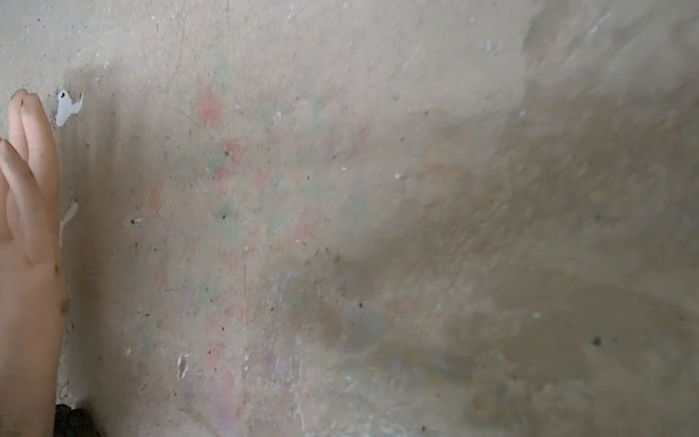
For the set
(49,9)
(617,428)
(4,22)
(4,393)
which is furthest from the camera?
(4,22)

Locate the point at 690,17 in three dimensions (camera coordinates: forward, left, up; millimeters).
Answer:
(125, -71, 40)

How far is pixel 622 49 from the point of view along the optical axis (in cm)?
12.9

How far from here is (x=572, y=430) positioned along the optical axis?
4.76 inches

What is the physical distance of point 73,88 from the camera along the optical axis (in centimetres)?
24.1

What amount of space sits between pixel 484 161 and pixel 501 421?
65mm

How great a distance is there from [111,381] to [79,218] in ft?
0.291

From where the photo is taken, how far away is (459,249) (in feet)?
0.452

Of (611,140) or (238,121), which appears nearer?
(611,140)

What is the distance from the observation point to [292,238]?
0.161 m

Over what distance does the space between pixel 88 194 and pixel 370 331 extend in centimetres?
17.5

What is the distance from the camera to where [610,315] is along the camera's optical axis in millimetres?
122

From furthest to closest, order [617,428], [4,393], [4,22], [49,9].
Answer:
[4,22] → [49,9] → [4,393] → [617,428]

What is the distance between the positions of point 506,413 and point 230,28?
0.163 m

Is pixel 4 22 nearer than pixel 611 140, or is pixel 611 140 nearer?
pixel 611 140

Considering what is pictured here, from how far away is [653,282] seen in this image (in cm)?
12.0

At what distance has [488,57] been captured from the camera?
142 millimetres

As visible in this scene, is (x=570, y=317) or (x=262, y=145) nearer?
(x=570, y=317)

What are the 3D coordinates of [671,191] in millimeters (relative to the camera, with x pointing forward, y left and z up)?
(121, -68, 5)

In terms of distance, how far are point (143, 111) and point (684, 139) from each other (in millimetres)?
195

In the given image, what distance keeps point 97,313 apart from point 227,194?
103mm

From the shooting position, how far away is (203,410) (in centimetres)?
17.0

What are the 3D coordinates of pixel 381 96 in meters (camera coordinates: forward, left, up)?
(0.154, -0.008, 0.036)
